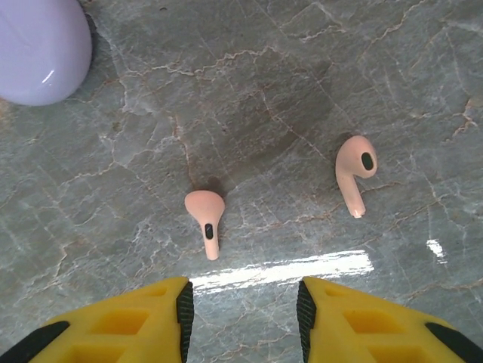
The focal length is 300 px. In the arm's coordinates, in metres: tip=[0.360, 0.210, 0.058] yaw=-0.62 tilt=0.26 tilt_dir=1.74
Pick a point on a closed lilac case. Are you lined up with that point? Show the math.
Closed lilac case: at (38, 45)
Going straight down, the gripper lands at: (261, 236)
Offset right in the image ≈ -0.075 m
Offset up in the image ≈ 0.076 m
Image right, in the arm's axes = (cos(yaw), sin(yaw)) = (cos(-0.62), sin(-0.62)) = (0.814, -0.581)
Image up, in the arm's axes = (-sin(yaw), cos(yaw)) = (0.581, 0.814)
Move = offset right · image right + offset up · image up = -0.075 · (0.814, -0.581) + 0.076 · (0.581, 0.814) = (-0.017, 0.105) m
New position = tip + move = (0.360, 0.210) + (-0.017, 0.105) = (0.343, 0.315) m
Distance to move = √((-0.017)² + 0.105²) = 0.106 m
Lined up (within 0.02 m)? 0.106 ≥ 0.02, so no
